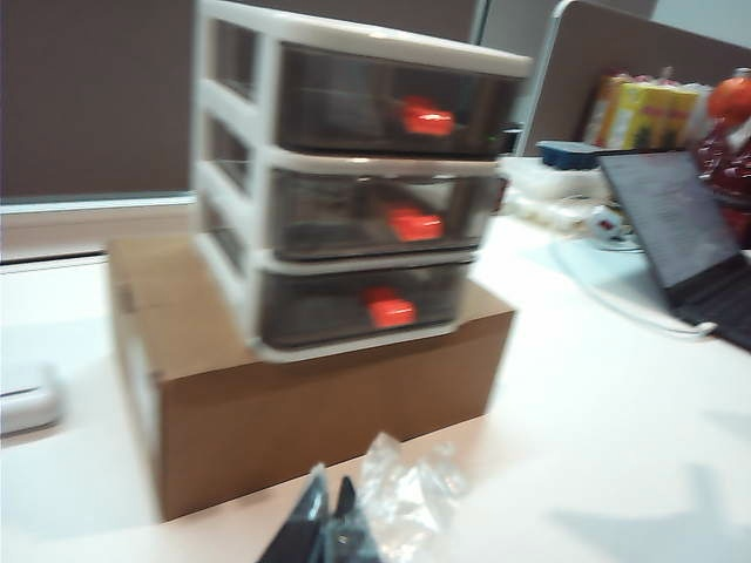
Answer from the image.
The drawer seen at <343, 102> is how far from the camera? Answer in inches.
Depth: 9.2 in.
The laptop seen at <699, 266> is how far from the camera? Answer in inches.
Depth: 28.0 in.
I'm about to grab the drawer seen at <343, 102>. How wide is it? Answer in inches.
Approximately 1.6 in.
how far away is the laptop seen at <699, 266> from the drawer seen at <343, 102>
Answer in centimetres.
Best guess: 64.9 cm.
